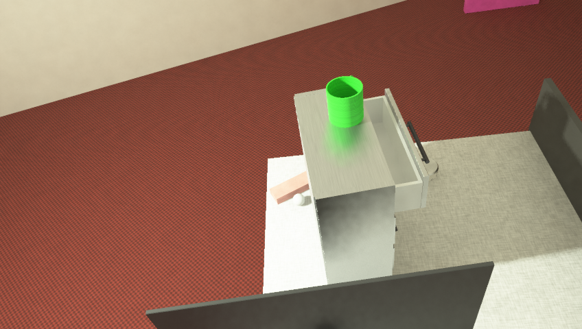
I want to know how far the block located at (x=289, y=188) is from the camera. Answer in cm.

152 centimeters

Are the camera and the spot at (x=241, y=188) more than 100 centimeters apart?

yes

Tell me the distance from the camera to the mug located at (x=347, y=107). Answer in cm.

107 centimeters

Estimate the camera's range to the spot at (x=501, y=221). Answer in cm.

135 centimeters

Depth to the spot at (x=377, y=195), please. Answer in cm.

99 centimeters

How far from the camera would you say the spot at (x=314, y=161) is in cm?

106 centimeters

